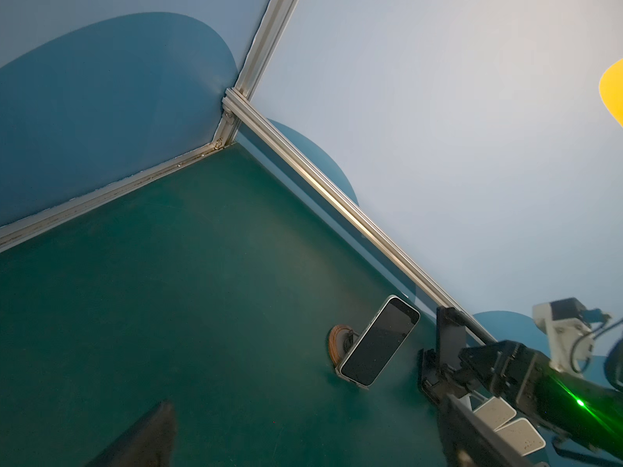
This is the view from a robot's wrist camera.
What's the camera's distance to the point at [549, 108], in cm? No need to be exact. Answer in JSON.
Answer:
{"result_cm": 45}
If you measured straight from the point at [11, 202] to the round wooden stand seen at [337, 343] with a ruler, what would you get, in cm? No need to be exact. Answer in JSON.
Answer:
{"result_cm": 44}
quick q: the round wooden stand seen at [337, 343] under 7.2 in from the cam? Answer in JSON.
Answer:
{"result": false}
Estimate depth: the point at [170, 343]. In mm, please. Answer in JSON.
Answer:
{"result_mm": 290}
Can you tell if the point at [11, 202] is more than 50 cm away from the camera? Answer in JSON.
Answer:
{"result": false}
